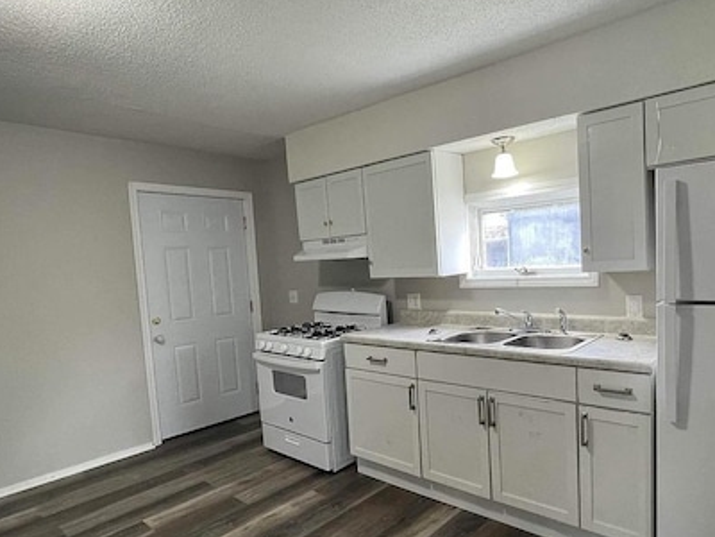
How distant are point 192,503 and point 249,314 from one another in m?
1.97

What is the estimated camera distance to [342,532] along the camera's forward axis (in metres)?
2.38

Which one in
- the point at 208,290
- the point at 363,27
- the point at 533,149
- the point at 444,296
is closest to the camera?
the point at 363,27

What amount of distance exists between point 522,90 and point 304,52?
1109mm

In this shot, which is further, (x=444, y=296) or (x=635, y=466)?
(x=444, y=296)

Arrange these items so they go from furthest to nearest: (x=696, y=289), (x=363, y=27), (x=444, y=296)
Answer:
(x=444, y=296) → (x=363, y=27) → (x=696, y=289)

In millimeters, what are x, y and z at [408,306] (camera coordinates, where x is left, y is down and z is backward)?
(-414, 308, -3530)

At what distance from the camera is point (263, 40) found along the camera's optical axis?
233cm

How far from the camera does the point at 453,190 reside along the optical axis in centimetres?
303

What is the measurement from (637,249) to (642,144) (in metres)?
0.47

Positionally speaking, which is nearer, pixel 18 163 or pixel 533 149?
pixel 533 149

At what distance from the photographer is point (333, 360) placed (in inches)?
123

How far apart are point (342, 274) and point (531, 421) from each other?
231 centimetres

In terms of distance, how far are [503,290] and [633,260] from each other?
3.23 ft

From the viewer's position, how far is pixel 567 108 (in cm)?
221

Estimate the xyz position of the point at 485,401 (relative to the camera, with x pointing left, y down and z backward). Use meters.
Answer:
(-0.67, 0.69, -2.29)

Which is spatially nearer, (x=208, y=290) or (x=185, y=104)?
(x=185, y=104)

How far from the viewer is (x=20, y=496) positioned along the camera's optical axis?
10.7 feet

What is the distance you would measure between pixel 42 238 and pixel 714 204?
3.91 m

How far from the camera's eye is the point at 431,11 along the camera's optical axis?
204 centimetres

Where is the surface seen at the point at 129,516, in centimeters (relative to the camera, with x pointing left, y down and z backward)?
(129, 145, -282)

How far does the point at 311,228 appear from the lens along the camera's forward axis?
12.3 feet

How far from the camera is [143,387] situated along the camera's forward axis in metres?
3.92
